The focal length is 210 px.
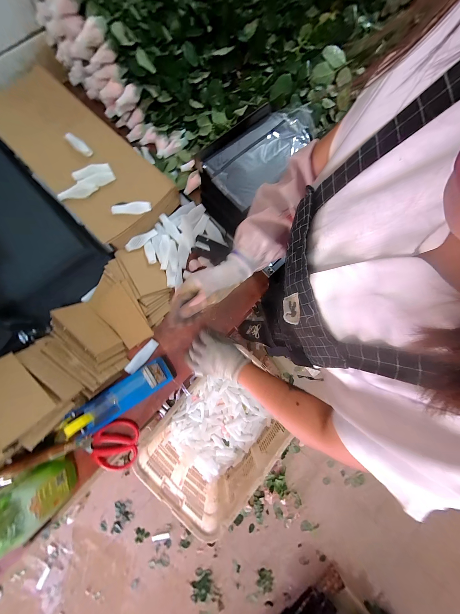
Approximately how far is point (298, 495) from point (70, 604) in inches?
49.29

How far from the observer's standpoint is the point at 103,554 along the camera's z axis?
1.08 m

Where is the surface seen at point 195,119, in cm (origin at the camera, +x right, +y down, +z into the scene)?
(-9.9, -53.6, 59.4)

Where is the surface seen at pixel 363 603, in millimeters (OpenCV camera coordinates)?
(650, 1444, 1011)

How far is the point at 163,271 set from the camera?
51.9 centimetres

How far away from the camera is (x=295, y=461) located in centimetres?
116.3

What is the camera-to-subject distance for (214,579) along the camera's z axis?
41.61 inches

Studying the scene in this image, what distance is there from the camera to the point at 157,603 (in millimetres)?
1021

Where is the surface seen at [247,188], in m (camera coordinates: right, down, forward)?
(0.036, -0.237, 0.415)

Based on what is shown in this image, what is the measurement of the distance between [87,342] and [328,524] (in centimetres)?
158.3

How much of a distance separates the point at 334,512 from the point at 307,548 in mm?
230

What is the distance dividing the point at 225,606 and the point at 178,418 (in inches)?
36.73

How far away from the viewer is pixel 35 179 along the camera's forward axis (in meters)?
0.52

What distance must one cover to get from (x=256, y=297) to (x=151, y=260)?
281 mm

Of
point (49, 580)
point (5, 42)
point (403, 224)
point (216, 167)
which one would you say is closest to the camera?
point (403, 224)

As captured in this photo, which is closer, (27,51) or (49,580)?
(27,51)

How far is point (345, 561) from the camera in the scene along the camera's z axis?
3.677 feet

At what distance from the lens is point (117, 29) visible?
464mm

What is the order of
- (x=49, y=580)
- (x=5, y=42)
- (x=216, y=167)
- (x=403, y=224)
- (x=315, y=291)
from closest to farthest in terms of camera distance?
(x=403, y=224), (x=315, y=291), (x=216, y=167), (x=5, y=42), (x=49, y=580)

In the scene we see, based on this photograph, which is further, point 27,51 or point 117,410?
point 27,51

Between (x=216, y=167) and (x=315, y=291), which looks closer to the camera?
(x=315, y=291)

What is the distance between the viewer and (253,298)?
1.801 feet

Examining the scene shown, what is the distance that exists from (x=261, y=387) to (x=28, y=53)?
3.486ft
